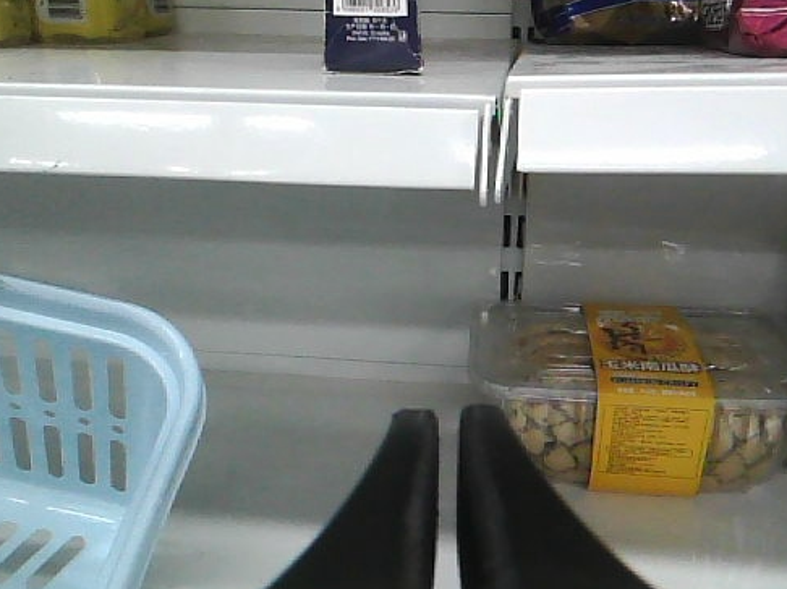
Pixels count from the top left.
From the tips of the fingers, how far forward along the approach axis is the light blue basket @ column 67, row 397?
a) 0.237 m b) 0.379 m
a
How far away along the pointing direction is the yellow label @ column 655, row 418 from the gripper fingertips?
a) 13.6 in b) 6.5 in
a
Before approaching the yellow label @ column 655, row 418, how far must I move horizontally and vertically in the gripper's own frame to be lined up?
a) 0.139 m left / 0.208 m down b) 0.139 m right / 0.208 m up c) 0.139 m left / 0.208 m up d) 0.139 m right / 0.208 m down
d
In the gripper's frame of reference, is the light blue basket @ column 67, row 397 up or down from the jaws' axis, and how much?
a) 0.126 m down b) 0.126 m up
a
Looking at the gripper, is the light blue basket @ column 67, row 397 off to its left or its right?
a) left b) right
a
